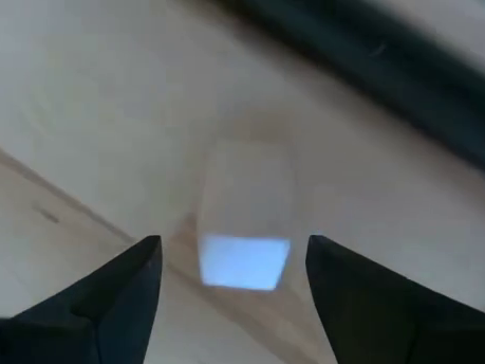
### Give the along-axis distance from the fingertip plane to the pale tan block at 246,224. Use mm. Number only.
24

